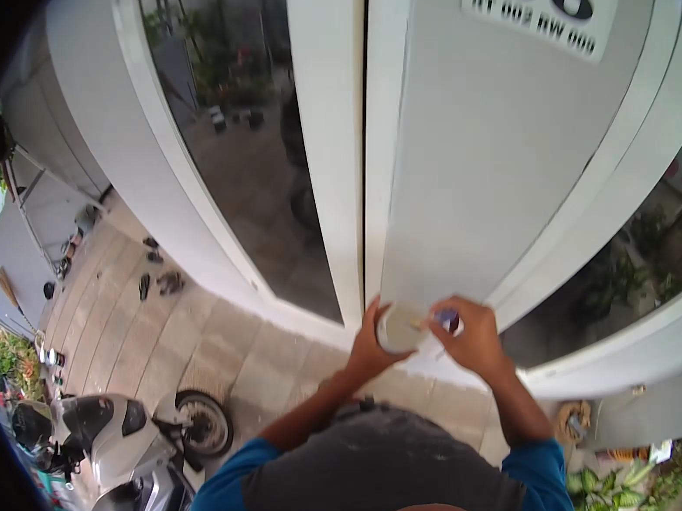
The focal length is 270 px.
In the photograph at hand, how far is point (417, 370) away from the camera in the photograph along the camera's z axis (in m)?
1.486

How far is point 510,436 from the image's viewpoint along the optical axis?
0.321 metres

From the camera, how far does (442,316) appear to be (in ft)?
1.102

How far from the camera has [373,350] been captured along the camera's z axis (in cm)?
44.2

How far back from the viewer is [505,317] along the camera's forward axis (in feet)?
1.993

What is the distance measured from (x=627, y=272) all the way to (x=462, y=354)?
183.3 centimetres

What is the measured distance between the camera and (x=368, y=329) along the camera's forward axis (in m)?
0.450

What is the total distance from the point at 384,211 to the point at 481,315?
0.232 meters

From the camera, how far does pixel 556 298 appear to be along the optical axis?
1339mm

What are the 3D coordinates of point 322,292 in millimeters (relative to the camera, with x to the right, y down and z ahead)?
(-123, 247, 1786)

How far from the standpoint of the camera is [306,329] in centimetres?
164.7

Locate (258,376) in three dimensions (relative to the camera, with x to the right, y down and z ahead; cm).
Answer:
(-54.4, 76.2, 153.2)

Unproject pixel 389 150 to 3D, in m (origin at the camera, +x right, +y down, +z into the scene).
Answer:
(0.063, -0.141, 0.335)

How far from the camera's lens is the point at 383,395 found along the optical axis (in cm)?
141.2
